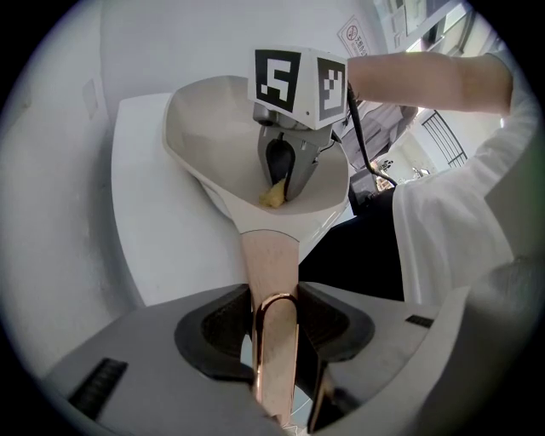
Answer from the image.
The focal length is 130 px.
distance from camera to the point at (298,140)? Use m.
0.135 m
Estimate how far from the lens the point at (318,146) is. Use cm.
12.7 cm
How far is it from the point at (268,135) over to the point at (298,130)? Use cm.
5.1 cm
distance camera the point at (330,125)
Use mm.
106 mm
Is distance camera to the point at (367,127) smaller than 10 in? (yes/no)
No
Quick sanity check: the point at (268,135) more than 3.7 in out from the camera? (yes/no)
Yes
